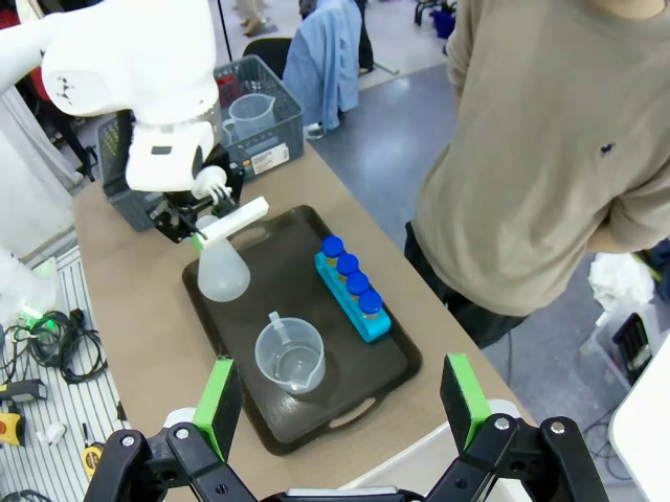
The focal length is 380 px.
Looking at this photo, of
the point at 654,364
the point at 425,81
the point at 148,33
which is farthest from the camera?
the point at 425,81

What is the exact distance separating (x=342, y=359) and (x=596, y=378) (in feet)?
4.766

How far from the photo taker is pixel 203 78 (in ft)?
0.987

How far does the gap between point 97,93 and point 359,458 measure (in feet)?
1.930

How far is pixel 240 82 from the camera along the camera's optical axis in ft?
3.001

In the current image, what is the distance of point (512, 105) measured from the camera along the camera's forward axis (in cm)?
42.6

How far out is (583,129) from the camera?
352 mm

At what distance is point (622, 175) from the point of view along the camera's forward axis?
355 mm

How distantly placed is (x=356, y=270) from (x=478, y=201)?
21.9 centimetres

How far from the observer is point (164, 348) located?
63.5 cm

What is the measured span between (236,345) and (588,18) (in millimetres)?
695

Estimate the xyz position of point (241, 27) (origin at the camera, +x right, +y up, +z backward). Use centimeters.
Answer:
(-83.5, 203.9, -287.3)

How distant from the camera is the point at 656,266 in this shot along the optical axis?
1.527 m

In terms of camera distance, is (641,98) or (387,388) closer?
(641,98)

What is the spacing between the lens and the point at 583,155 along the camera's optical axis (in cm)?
37.0

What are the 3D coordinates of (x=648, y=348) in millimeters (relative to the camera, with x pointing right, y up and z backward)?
(1359, -396, -1213)

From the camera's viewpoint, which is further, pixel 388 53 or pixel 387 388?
pixel 388 53

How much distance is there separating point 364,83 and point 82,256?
2.224 metres

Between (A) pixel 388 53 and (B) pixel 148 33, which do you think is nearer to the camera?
(B) pixel 148 33

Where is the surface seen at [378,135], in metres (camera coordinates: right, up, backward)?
(0.253, 0.721, -2.158)

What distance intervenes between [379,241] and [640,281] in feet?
5.528

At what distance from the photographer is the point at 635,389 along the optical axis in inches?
21.36

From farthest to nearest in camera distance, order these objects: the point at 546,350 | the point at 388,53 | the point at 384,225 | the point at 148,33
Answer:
the point at 388,53 > the point at 384,225 > the point at 546,350 > the point at 148,33
